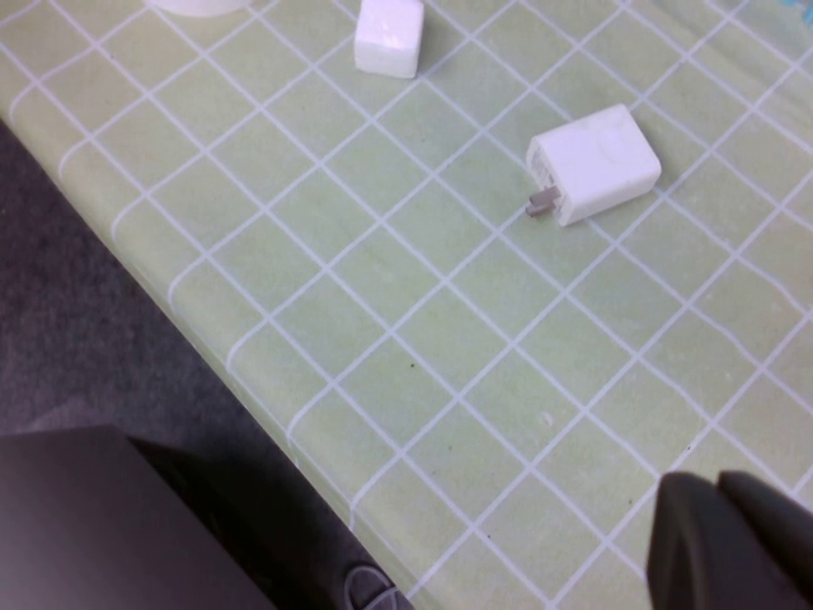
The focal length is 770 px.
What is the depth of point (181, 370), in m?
1.06
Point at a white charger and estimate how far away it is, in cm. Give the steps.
Location: (595, 163)
Edge pixels: (570, 123), (605, 210)
Size in the image = √((605 - 570)² + (210 - 123)²) = 94 px
Real size ≈ 4.9 cm
Distance from the camera = focal length · real size / size in the image = 770 · 4.9 / 94 = 40.1 cm
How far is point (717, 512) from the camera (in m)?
0.10
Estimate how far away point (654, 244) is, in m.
0.41
